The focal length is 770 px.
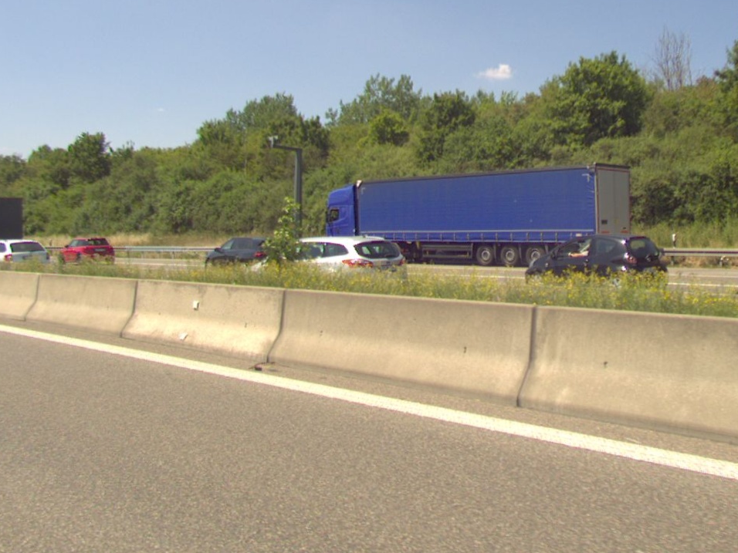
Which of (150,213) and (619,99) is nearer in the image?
(619,99)

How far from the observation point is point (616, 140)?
42851 millimetres

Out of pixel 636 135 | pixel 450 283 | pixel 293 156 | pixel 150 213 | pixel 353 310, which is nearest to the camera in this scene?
pixel 353 310

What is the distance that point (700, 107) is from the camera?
146ft

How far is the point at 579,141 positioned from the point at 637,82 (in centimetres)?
694

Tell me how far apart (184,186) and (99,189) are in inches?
558

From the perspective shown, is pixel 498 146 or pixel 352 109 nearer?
pixel 498 146

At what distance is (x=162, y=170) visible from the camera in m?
78.9

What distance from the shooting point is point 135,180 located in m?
76.6

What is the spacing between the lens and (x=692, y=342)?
5431mm

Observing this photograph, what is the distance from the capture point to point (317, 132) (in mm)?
64169

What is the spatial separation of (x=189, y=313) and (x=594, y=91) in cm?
3972

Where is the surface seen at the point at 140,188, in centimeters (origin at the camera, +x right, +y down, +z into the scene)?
(-2194, -844, 7710)

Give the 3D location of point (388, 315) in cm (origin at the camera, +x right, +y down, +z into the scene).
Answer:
(21, 38, 773)

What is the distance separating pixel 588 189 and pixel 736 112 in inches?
658

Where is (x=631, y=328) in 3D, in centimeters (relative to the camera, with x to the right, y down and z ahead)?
(203, 39, 580)

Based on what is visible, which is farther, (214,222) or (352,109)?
(352,109)

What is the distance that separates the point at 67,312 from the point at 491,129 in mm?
43003

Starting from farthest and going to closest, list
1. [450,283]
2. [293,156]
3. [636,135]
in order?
[293,156], [636,135], [450,283]

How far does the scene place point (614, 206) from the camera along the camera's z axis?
29.1 m

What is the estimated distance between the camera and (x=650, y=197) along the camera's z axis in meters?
38.2

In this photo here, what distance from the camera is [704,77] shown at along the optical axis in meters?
47.4

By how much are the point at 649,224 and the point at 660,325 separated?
3493cm
